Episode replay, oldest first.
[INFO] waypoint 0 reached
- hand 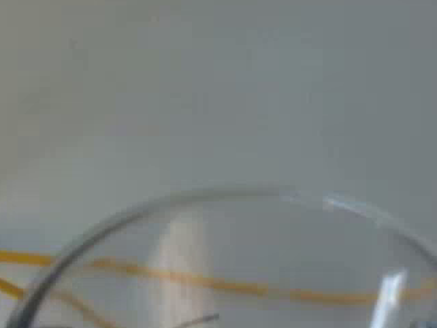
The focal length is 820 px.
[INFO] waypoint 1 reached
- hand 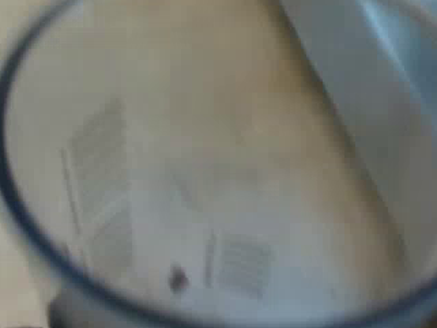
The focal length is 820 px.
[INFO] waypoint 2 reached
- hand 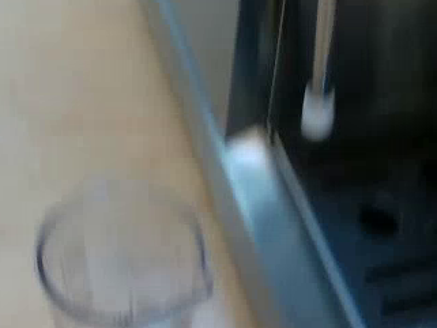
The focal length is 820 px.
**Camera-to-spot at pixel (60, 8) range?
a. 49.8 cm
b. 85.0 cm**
a

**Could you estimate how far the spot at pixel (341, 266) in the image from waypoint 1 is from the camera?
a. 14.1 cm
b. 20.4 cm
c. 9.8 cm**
b

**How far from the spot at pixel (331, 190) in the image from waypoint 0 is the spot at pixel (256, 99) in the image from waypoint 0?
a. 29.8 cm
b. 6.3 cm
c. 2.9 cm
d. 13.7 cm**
d

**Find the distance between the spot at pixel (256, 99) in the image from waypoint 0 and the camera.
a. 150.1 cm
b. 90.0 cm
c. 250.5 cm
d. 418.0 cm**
b

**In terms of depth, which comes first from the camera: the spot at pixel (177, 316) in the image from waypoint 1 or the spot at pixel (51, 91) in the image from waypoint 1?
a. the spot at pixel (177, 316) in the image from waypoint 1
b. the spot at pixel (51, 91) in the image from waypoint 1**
a

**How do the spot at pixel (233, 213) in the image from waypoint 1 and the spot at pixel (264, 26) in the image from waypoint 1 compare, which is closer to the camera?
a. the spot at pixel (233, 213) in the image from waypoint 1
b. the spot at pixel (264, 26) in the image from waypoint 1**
a

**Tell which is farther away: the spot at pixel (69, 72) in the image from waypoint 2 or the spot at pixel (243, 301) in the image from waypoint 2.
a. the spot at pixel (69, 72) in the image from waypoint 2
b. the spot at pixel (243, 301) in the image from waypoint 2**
a

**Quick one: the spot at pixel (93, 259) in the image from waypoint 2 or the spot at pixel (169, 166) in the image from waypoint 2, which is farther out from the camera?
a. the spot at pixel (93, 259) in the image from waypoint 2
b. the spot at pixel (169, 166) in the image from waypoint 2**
b

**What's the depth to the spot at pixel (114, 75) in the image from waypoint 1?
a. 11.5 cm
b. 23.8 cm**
b

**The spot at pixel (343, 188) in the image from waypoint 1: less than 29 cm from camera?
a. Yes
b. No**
a

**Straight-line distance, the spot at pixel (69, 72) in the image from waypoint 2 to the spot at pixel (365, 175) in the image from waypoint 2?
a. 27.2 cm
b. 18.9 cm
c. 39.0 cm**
b

